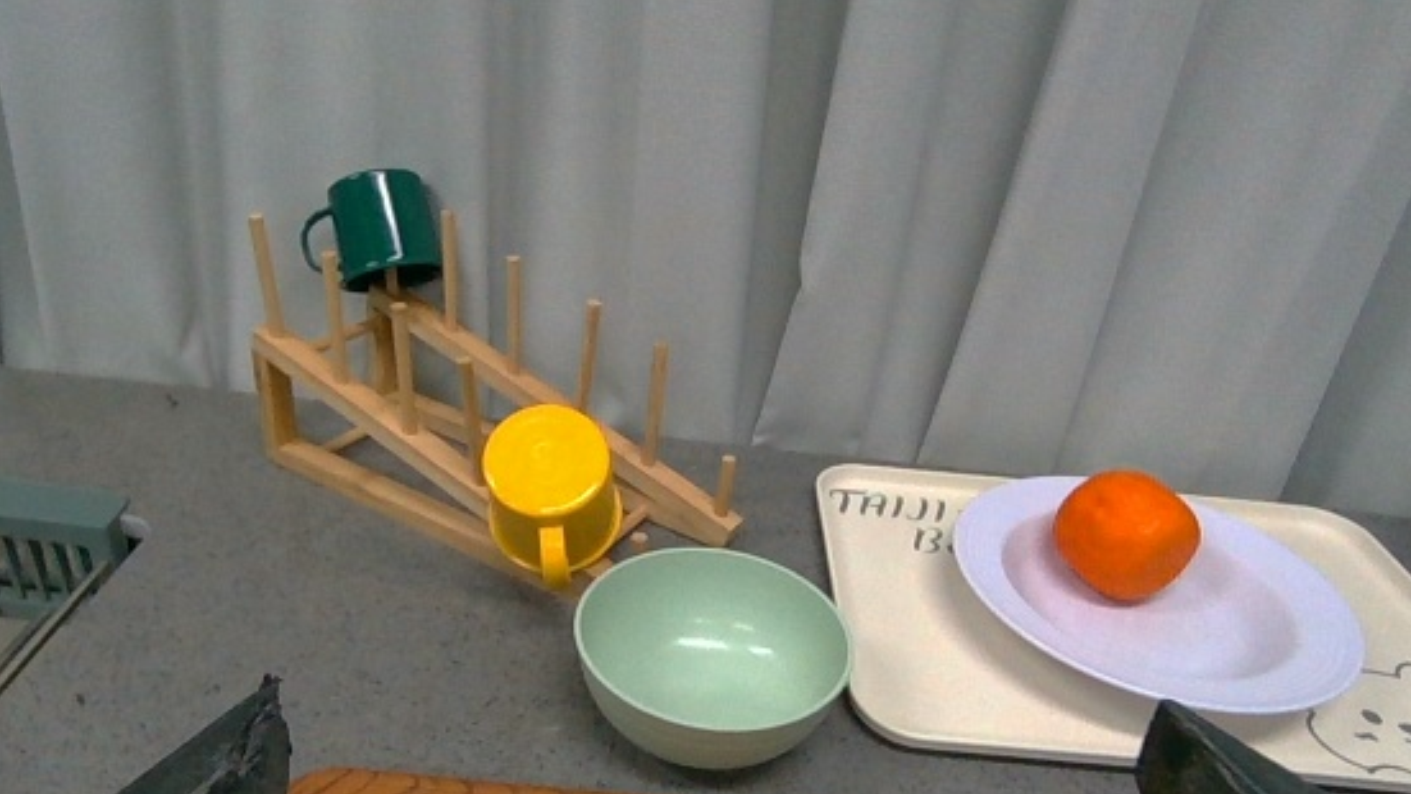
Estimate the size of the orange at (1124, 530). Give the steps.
True span ≈ 7.5 cm
Opposite edges: (1079, 485), (1171, 577)
Span in pixels = √((1171 − 1079)² + (577 − 485)²) = 130 px
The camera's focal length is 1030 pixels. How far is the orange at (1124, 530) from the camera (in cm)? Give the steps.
Depth = focal length × true span / span in pixels = 1030 × 7.5 / 130 = 59.4 cm
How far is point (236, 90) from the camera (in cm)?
69.1
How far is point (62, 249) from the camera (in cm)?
76.1
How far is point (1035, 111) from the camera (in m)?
0.619
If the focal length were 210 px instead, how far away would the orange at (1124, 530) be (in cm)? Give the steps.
Depth = focal length × true span / span in pixels = 210 × 7.5 / 130 = 12.1 cm
